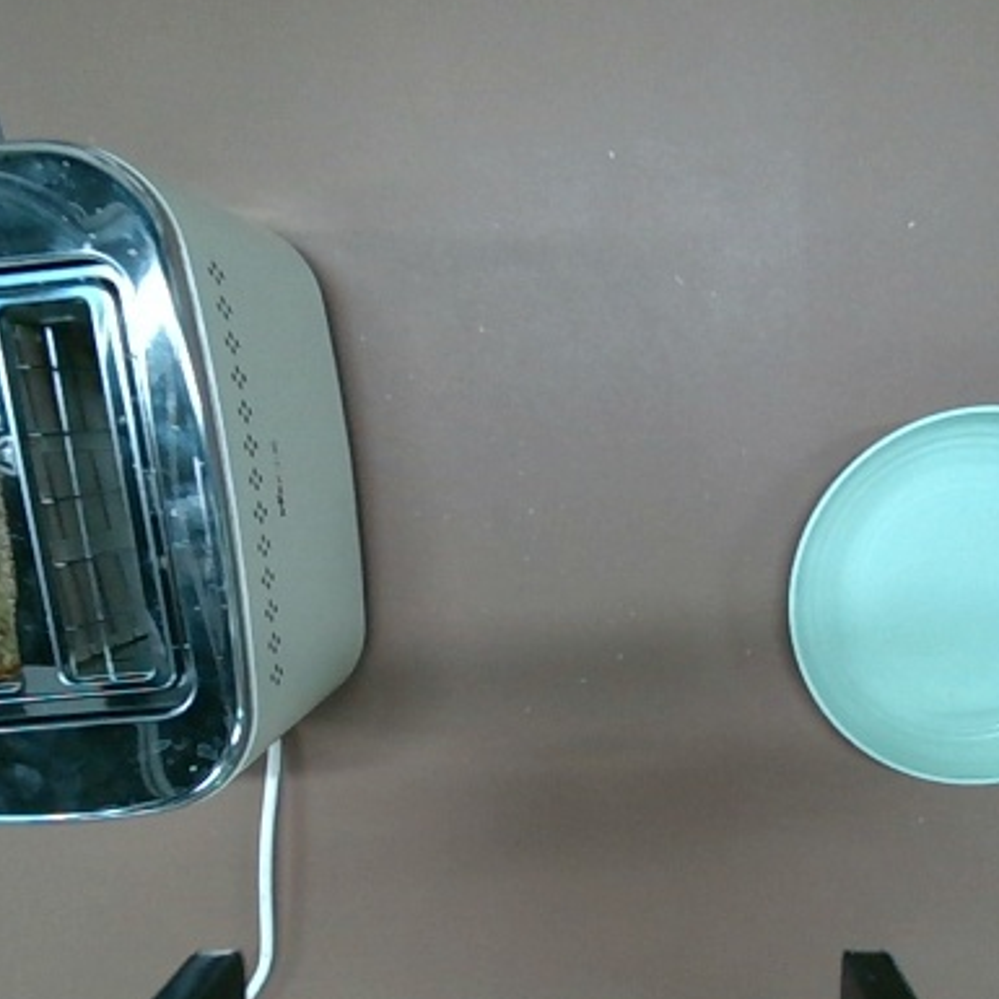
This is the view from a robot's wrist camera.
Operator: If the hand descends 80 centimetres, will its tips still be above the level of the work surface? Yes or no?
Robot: No
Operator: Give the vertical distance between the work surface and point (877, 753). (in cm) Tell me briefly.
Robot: Relative to the work surface, the height of point (877, 753) is 2 centimetres.
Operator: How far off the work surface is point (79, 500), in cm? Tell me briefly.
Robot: Point (79, 500) is 16 centimetres above the work surface.
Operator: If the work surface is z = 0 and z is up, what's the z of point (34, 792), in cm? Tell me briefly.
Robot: Point (34, 792) is 18 centimetres above the work surface.
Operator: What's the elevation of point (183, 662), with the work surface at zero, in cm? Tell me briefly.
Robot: Relative to the work surface, the height of point (183, 662) is 18 centimetres.
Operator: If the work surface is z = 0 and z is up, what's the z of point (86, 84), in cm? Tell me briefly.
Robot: Point (86, 84) is 0 centimetres above the work surface.
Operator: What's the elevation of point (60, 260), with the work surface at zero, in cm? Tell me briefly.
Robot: Point (60, 260) is 18 centimetres above the work surface.
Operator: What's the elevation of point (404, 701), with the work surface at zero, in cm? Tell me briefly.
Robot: Point (404, 701) is 0 centimetres above the work surface.
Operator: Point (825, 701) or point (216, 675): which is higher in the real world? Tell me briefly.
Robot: The one that's higher is point (216, 675).
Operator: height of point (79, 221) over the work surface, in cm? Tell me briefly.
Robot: Measured up from the work surface, point (79, 221) is at 18 centimetres.
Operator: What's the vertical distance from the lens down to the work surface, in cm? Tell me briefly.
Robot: The lens's height over the work surface is 54 centimetres.
